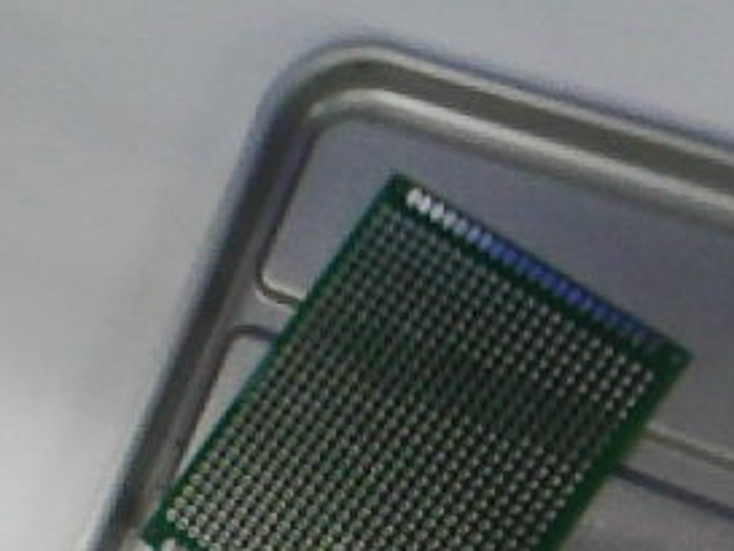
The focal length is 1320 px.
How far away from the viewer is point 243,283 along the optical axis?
24.0cm

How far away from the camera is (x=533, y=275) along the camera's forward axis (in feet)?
0.76

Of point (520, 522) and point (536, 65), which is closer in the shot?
point (520, 522)

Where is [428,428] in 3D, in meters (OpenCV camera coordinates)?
(0.011, 0.026, 0.229)

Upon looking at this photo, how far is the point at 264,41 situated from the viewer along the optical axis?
0.26m

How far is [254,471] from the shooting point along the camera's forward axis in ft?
0.76

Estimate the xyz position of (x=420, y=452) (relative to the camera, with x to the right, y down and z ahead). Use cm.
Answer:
(0.9, 3.0, 22.8)

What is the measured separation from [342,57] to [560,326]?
0.06m

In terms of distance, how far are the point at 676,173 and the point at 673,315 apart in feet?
0.08

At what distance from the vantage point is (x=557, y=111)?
0.767 feet

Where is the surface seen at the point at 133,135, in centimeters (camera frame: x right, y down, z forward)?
(-4.5, -2.7, 25.5)

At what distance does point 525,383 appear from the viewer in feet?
0.75

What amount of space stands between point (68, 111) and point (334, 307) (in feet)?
0.23

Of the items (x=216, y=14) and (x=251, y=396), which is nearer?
(x=251, y=396)

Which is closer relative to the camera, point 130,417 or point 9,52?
point 130,417

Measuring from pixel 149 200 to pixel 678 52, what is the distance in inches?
3.89

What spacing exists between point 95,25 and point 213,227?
0.05 metres

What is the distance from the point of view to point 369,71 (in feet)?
0.80

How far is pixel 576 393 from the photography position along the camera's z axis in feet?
0.74

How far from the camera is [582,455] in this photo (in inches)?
8.84

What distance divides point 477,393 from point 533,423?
0.01 meters
